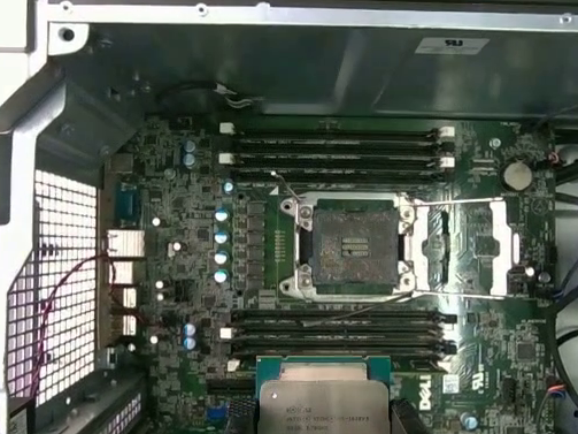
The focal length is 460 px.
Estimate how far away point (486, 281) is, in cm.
31.9
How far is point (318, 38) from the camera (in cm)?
19.9
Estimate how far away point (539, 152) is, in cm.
32.1
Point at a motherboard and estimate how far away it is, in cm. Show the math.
Location: (303, 237)
Endpoints: (116, 285), (549, 296)
Size in the image = √((549 - 116)² + (296 - 285)²) = 433 px
Actual size ≈ 29.5 cm
Depth = focal length · actual size / size in the image = 460 · 29.5 / 433 = 31.3 cm
